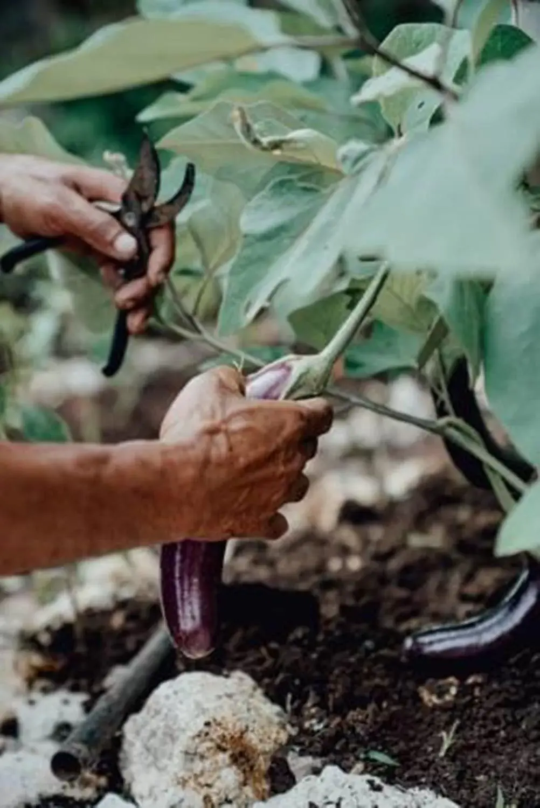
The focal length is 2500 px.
depth reading for the purple eggplant at pixel column 206, row 556	1.5 meters
camera range to the spot at column 117, row 58	1.3 meters
real distance the spot at column 98, row 461 to the black shear handle at pixel column 123, row 315	0.3 meters
the black shear handle at pixel column 123, row 315 distance to camera	1.6 meters
